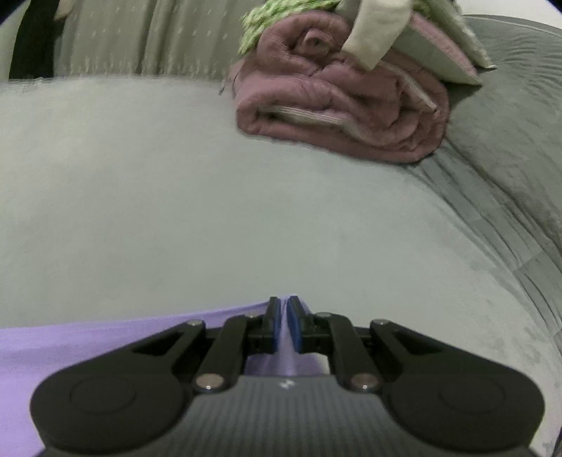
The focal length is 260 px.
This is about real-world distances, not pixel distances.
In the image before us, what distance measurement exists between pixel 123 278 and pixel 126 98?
0.63 meters

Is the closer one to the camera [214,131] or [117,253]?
[117,253]

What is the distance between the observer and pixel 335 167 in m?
0.48

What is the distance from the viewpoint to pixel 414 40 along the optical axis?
409mm

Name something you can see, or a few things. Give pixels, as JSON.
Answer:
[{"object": "lilac garment", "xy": [105, 337]}]

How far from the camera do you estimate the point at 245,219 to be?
272mm

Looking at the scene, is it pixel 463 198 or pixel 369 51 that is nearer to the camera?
pixel 369 51

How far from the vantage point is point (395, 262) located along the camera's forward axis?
11.51 inches

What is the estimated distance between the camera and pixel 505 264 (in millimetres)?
355

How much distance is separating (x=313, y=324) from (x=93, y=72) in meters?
2.55

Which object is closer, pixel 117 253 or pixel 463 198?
pixel 117 253

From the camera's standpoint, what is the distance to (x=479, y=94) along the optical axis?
1.573 feet

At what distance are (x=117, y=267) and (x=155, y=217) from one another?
7.3cm

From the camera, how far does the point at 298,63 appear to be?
0.46 meters

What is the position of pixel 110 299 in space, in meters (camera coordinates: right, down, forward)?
(-0.126, 0.042, 0.154)

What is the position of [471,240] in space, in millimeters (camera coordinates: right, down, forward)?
(342, 0, 397)

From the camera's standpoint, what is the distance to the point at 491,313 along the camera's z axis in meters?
0.26

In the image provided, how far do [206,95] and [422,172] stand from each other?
67.4 centimetres
